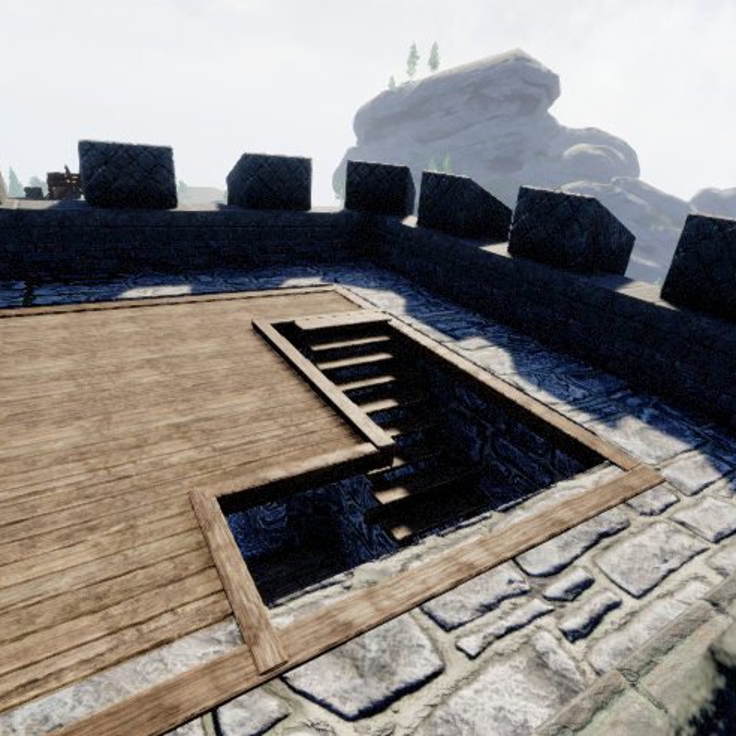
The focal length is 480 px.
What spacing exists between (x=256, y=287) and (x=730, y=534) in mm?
7183

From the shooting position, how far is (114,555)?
2.94 m

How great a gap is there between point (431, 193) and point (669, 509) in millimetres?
6974

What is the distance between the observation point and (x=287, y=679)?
2.30m

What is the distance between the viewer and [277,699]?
222 centimetres

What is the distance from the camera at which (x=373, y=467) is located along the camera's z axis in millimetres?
4084

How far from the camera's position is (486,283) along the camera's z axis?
302 inches

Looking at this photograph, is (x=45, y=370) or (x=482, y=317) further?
(x=482, y=317)

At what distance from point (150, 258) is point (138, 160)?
1.56 metres

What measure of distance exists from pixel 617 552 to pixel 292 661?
227 centimetres

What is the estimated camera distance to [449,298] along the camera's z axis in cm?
855

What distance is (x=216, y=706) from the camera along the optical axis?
7.10 feet

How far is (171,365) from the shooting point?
5.36m

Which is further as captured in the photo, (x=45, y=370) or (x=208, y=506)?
(x=45, y=370)

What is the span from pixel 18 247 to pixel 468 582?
27.1 feet

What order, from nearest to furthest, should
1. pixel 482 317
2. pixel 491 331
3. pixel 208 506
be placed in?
pixel 208 506
pixel 491 331
pixel 482 317

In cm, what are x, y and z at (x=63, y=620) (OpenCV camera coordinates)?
(-160, 133, 256)

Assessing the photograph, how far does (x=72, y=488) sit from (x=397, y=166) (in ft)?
29.0

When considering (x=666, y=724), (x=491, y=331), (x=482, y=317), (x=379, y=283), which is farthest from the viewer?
(x=379, y=283)

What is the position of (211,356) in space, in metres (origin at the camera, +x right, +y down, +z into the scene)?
(-1.80, -0.13, 5.64)

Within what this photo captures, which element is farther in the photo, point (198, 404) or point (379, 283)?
point (379, 283)

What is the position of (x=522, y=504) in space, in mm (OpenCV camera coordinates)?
(1192, 1051, 3588)

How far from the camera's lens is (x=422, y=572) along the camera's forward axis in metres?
2.90
